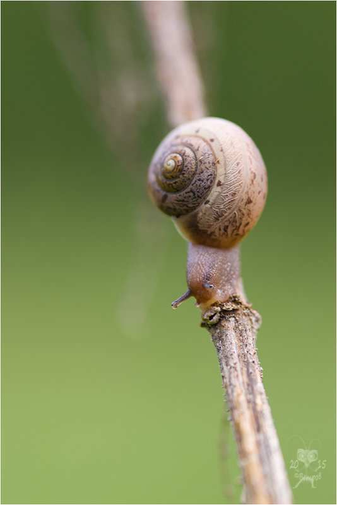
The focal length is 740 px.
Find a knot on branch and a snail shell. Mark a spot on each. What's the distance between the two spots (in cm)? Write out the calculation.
Knot on branch: at (230, 312), depth ~ 7.1 cm
Snail shell: at (209, 181), depth ~ 7.5 cm
Offset in the image plane ~ 1.3 cm
Depth offset = 7.5 - 7.1 = 0.4 cm
Straight-line distance = sqrt(offset in the image plane**2 + depth offset**2) = sqrt(1.3**2 + 0.4**2) = 1.4 cm
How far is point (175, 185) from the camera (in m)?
0.08
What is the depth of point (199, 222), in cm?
7.6
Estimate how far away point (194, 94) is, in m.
0.09
